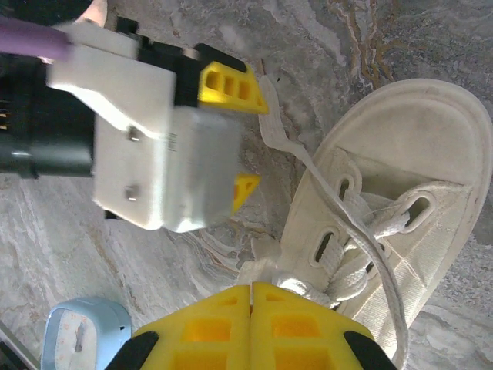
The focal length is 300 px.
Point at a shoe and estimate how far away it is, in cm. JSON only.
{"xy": [404, 161], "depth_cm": 15.2}
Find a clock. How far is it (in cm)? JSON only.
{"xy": [88, 329], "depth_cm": 30.2}
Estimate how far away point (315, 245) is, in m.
0.162
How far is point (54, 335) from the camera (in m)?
0.322
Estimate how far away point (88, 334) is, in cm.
30.0
